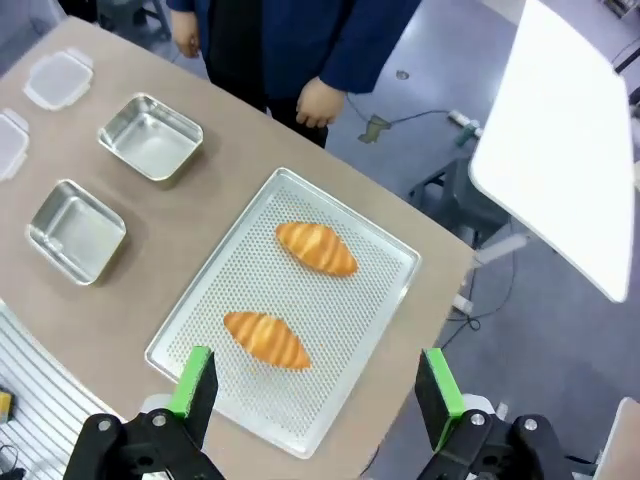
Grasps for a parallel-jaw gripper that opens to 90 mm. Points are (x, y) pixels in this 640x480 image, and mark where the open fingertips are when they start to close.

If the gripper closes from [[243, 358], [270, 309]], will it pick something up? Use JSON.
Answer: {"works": true}

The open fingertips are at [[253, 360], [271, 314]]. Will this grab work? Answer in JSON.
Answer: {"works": true}

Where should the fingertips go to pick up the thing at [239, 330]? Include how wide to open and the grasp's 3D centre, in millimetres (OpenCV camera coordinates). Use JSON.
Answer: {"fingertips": [[256, 364], [280, 313]], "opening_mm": 88, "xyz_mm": [-82, 142, 544]}

